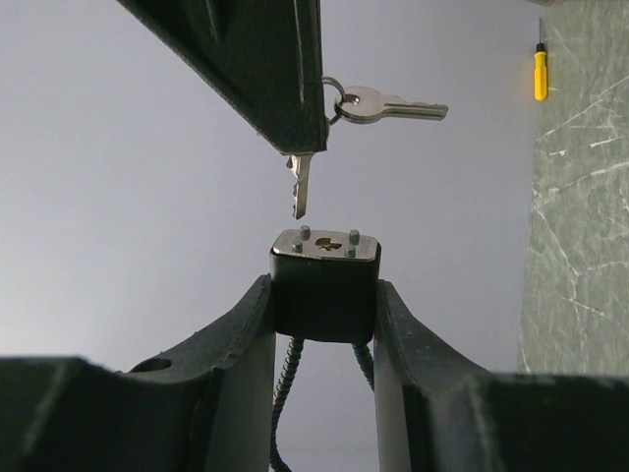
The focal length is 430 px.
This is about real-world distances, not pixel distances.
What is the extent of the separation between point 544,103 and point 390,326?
745 mm

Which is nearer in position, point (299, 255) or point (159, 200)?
point (299, 255)

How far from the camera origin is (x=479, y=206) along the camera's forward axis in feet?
2.426

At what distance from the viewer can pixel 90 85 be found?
72.9cm

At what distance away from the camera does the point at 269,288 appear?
0.429ft

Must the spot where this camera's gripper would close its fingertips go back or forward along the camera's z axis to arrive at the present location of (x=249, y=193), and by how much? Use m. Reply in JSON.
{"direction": "forward", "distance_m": 0.586}

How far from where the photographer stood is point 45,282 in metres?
0.764

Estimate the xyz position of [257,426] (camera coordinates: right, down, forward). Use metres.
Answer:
(-0.013, 0.045, 0.101)

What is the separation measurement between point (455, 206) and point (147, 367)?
2.383 feet

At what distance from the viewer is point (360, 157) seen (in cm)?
74.0

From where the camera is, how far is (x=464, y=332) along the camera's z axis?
752mm

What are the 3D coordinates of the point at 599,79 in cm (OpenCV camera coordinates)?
(39.2, -21.7, 55.1)

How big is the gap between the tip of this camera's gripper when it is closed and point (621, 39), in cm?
59.1

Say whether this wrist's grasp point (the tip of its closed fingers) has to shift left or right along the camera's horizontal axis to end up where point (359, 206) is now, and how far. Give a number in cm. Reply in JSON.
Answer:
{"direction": "right", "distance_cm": 7.4}

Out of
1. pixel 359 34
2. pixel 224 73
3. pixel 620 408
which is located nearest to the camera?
pixel 620 408

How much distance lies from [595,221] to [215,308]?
1.996ft

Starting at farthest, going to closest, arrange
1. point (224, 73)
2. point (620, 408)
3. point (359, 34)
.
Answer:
point (359, 34) → point (224, 73) → point (620, 408)

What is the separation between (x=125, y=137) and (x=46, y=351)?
400 mm

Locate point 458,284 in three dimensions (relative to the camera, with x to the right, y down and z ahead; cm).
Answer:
(26.2, 8.8, 75.1)

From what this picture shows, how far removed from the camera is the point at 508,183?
73.4 centimetres

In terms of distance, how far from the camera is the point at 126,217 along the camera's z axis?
74.6cm

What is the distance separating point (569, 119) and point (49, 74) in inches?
32.91

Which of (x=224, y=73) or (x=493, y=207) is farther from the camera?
(x=493, y=207)

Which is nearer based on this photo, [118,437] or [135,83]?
[118,437]

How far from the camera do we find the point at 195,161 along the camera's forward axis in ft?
2.408

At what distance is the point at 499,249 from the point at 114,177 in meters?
0.681

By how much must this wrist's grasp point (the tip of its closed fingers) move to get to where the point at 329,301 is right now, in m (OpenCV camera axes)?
(-0.002, 0.001, -0.020)
